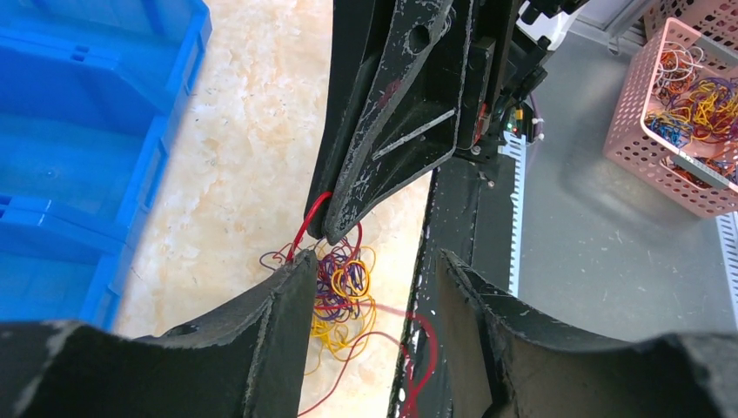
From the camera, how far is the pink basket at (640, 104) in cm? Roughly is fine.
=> 54
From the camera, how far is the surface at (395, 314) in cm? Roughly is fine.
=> 43
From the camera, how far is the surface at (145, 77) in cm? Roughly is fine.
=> 37
